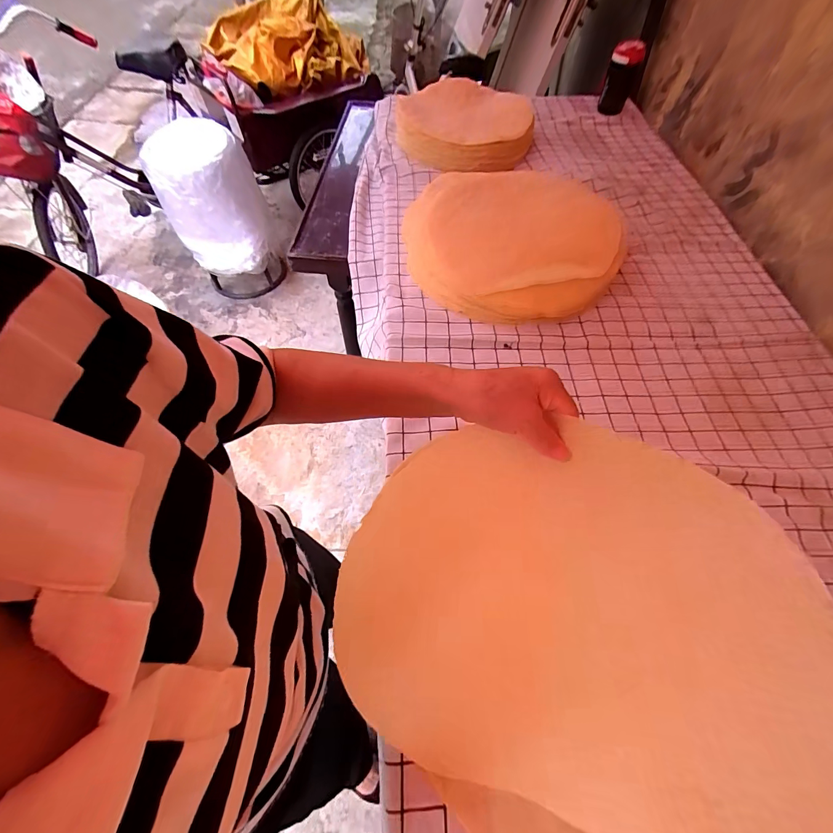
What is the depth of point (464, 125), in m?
0.949
